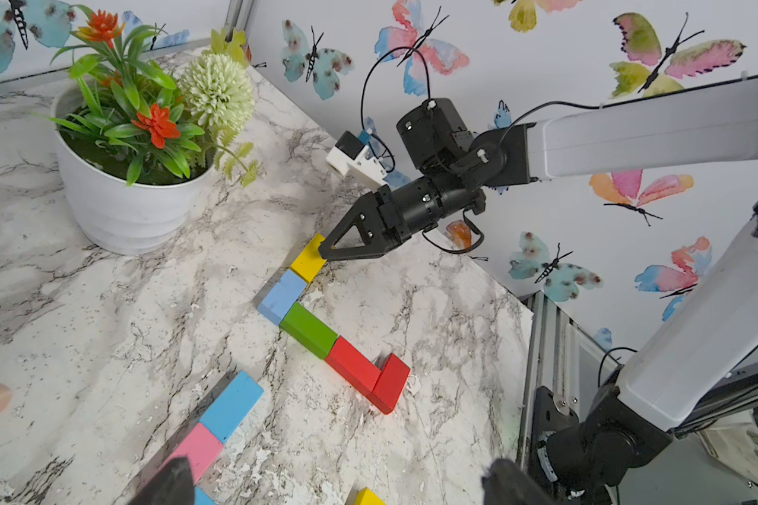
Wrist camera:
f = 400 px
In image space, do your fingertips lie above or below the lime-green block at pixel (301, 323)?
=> below
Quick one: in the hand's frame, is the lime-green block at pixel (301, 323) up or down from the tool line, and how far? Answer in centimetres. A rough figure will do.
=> 18 cm down
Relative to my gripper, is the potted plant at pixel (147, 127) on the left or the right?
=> left
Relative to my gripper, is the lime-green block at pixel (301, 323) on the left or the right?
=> left
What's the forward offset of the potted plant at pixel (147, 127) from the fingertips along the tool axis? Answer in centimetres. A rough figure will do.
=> roughly 24 cm
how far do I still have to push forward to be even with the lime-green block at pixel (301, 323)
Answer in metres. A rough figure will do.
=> roughly 0.29 m
